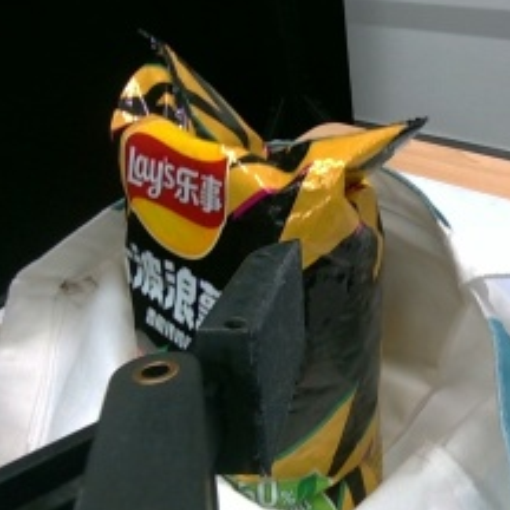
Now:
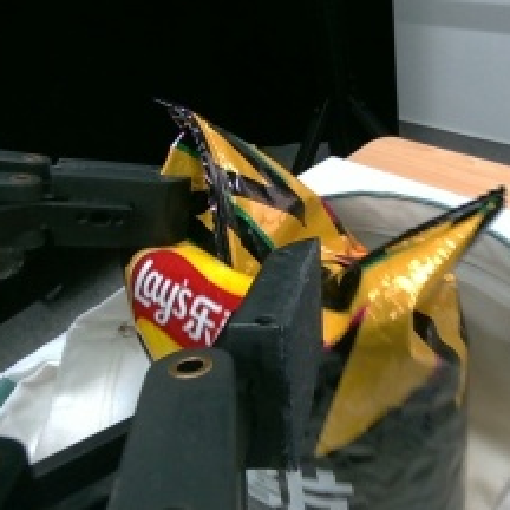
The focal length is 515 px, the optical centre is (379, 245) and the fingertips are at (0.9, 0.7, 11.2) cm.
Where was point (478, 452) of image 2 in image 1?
[389, 377]
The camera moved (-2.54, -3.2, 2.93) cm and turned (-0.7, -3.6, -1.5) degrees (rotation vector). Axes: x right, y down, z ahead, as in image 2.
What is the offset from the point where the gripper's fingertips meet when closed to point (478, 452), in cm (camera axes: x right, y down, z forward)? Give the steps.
Match in image 1: (389, 377)
Lens distortion: small
Without the rotation = (389, 377) rotated by (0.7, 3.6, 1.5) degrees = (418, 371)
Disparity in y = 371 - 452 = -81 px
Pixels from centre = 371 - 245 = 126 px
Depth = (focal length * move down - pixels from centre * move ahead) / disparity = (515 * (-3.2) - 126 * 2.93) / (-81) = (-1648 - 369.18) / (-81) = -2017.18 / (-81) = 24.9 cm
Right of the camera = (x - centre x) * depth / focal length = (478 - 379) * 24.9 / 515 = 4.8 cm
Down from the camera = (y - centre y) * depth / focal length = (452 - 245) * 24.9 / 515 = 10.0 cm
From the fingertips = (right, down, depth) - fingertips = (4.8, 10.0, 24.9) - (0.9, 0.7, 11.2) = (3.9, 9.3, 13.7) cm
Would the fingertips close on that exact spot? no
